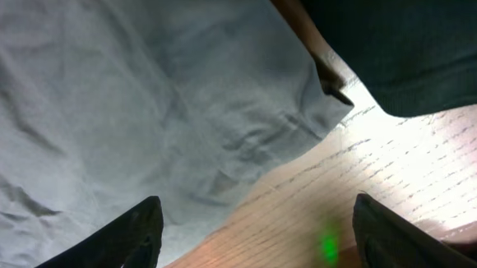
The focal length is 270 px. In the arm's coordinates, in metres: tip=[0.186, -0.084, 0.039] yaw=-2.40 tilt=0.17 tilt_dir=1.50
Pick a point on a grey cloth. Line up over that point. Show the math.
Grey cloth: pixel (160, 99)
Going straight down, the gripper lands at: (268, 130)
Error right in the image ≈ -0.058 m
Error up in the image ≈ 0.015 m
Image right, in the arm's axes = (cos(yaw), sin(yaw)) = (cos(-2.40), sin(-2.40)) = (-0.737, -0.675)
Image up, in the arm's axes = (-sin(yaw), cos(yaw)) = (0.675, -0.737)
Move = error right * image right + error up * image up = -0.058 * (-0.737, -0.675) + 0.015 * (0.675, -0.737) = (0.053, 0.028) m
Goal = tip + move = (0.186, -0.084) + (0.053, 0.028) = (0.239, -0.056) m
Length of the move = sqrt(0.053^2 + 0.028^2) = 0.060 m
Lined up already (within 0.02 m)? 0.060 >= 0.02, so no
